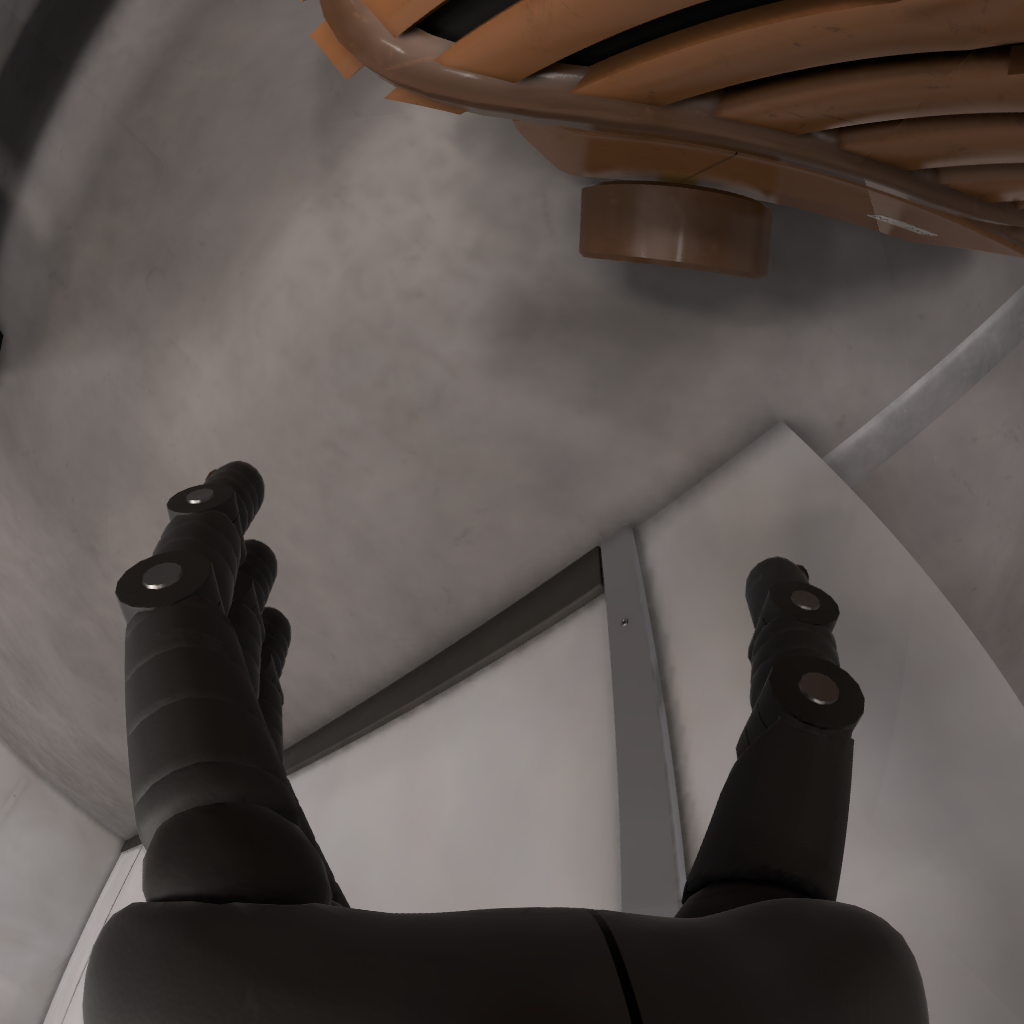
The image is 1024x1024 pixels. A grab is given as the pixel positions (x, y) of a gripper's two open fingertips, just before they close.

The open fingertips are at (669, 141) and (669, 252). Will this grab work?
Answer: No

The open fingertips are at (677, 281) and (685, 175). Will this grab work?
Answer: Yes

